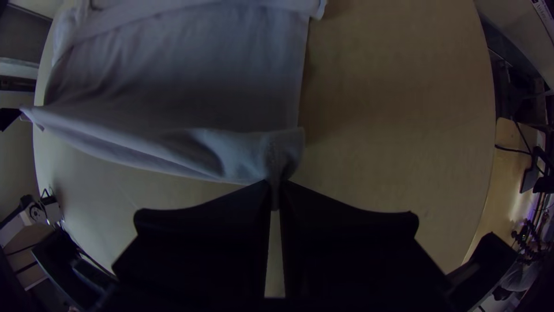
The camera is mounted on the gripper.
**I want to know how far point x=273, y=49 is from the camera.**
16.7 centimeters

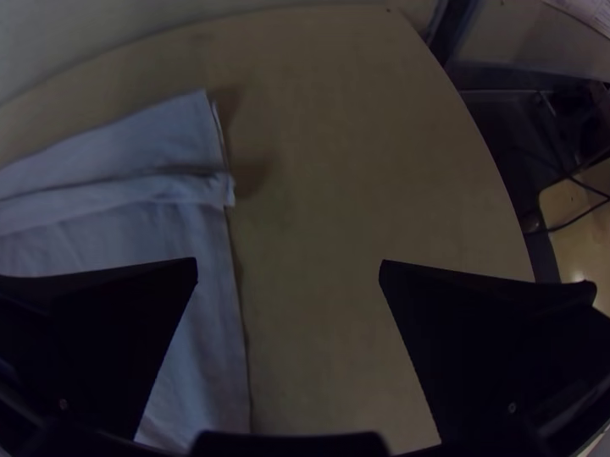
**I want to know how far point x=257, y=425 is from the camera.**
20.9 centimeters

